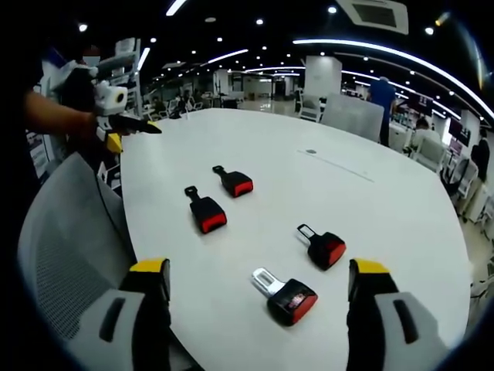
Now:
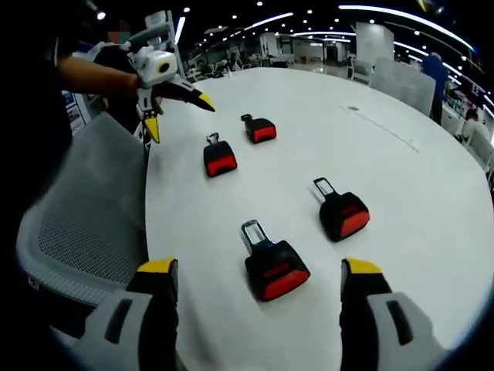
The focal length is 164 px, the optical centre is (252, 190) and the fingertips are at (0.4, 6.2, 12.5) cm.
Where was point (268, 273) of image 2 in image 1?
[291, 304]
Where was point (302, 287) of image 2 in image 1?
[313, 308]
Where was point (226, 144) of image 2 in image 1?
[212, 200]
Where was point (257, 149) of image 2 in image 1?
[238, 203]
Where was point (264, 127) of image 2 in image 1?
[242, 182]
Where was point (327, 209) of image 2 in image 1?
[314, 247]
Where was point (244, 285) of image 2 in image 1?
[269, 319]
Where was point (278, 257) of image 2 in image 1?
[293, 291]
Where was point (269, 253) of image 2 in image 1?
[285, 289]
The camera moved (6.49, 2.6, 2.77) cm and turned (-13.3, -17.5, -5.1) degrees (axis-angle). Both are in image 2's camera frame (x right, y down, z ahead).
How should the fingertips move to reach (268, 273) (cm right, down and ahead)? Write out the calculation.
Match in image 1: (291, 304)
Lens distortion: large, but it has little effect on this depth
Corrected for the turn = (291, 304) rotated by (13.3, 17.5, 5.1) degrees = (332, 268)
Disparity in x = 332 - 268 = 64 px
Pixels from centre = 332 - 252 = 80 px
Depth = (focal length × move right - pixels from centre × move ahead) / disparity = (164 × 6.49 - 80 × 2.77) / 64 = (1064.36 - 221.6) / 64 = 842.76 / 64 = 13.2 cm
Right of the camera ≈ 1.4 cm
Down from the camera ≈ 7.4 cm
From the fingertips = (right, down, depth) - fingertips = (1.4, 7.4, 13.2) - (0.4, 6.2, 12.5) = (1.0, 1.2, 0.7) cm
Would the fingertips close on that exact spot? maybe
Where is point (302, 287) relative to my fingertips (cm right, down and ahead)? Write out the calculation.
Match in image 1: (313, 308)
Lens distortion: too large to triangulate
Depth ≈ 13.3 cm
Right of the camera ≈ 4.8 cm
Down from the camera ≈ 9.4 cm
From the fingertips = (right, down, depth) - fingertips = (4.8, 9.4, 13.3) - (0.4, 6.2, 12.5) = (4.4, 3.2, 0.8) cm
Would the fingertips close on that exact spot? no
